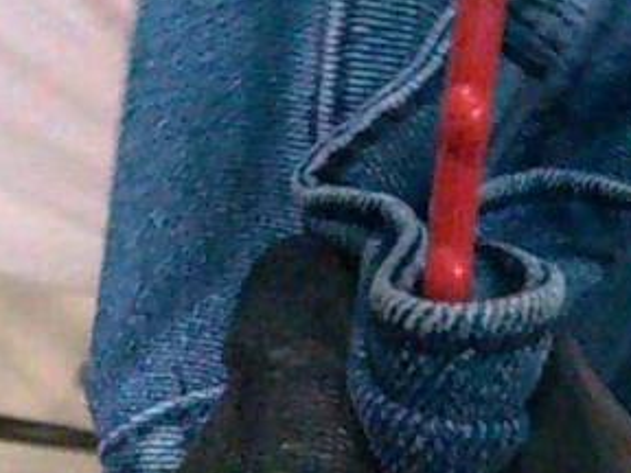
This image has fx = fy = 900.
<question>Is the surface at (246, 49) less than 6.2 cm from the camera? Return JSON.</question>
<answer>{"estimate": false}</answer>
<question>I'd like the distance from the camera to the surface at (373, 206). I need it in cm. Return JSON.</question>
<answer>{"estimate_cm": 8.3}</answer>
<question>What depth does the camera see the surface at (123, 318) at? I need it in cm. Return JSON.</question>
<answer>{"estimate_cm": 10.4}</answer>
<question>What depth does the camera see the surface at (266, 130) at? I need it in cm. Return JSON.</question>
<answer>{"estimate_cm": 10.6}</answer>
<question>What depth would a depth sensor at the camera report for the surface at (594, 228)? I need it in cm. Return JSON.</question>
<answer>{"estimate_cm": 10.2}</answer>
<question>What's the camera's distance to the surface at (292, 117)? I need it in cm. Return JSON.</question>
<answer>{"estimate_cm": 10.6}</answer>
